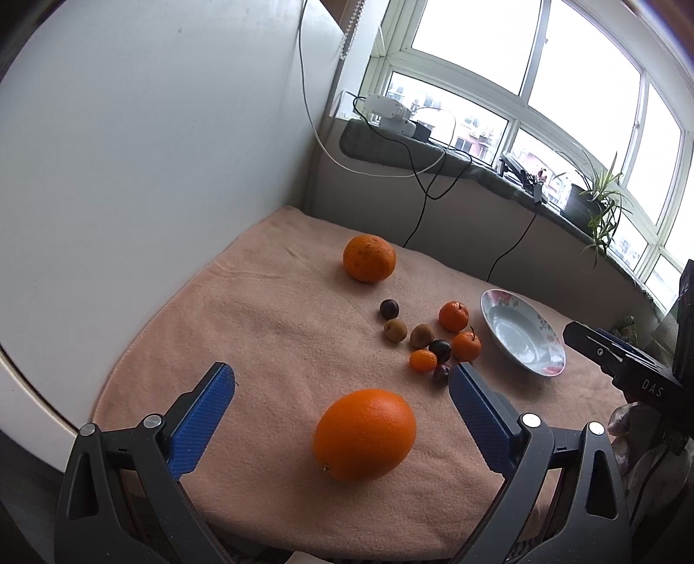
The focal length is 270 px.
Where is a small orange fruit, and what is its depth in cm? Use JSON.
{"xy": [367, 255], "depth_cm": 34.0}
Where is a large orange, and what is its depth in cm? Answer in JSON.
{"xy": [365, 433], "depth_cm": 14.0}
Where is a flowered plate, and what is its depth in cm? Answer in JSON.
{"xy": [521, 332], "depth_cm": 36.1}
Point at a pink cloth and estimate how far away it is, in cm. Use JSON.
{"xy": [278, 310], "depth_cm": 27.7}
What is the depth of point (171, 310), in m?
0.221
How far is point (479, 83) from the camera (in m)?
0.861
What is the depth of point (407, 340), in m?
0.300
